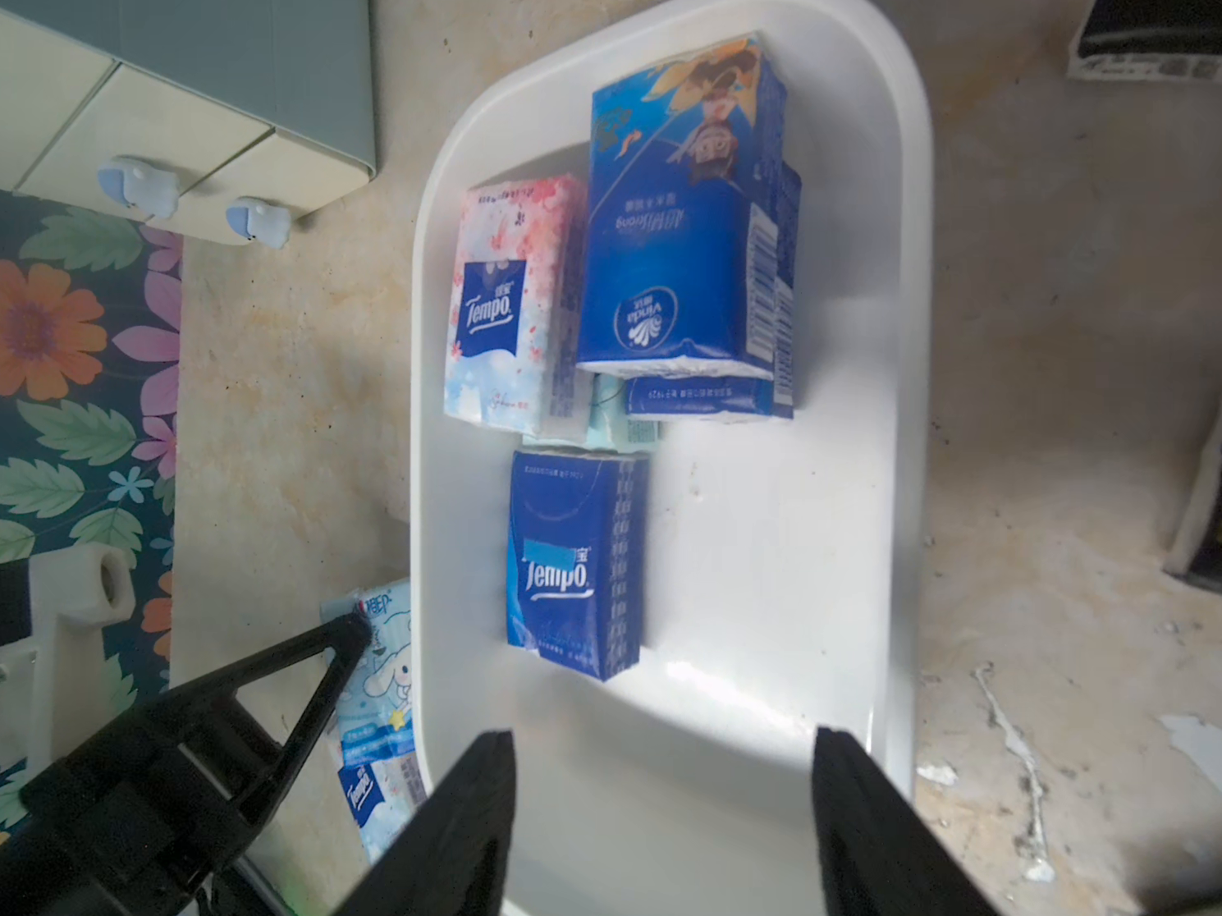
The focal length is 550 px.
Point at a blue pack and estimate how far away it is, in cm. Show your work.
Pixel: (689, 123)
Opposite edges: (589, 203), (774, 209)
Span in pixels = √((774 - 589)² + (209 - 203)²) = 185 px
True span ≈ 4.9 cm
Depth = focal length × true span / span in pixels = 550 × 4.9 / 185 = 14.6 cm
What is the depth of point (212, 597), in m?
0.437
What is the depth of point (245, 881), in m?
0.411
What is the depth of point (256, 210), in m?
0.312
